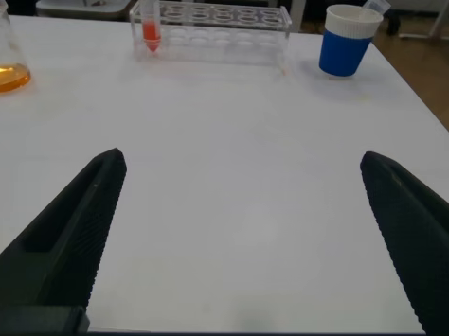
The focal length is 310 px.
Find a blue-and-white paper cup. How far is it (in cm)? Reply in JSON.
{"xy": [351, 20], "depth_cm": 41.7}
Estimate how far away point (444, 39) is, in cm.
271.3
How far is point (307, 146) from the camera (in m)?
0.362
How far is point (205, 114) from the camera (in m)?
0.399
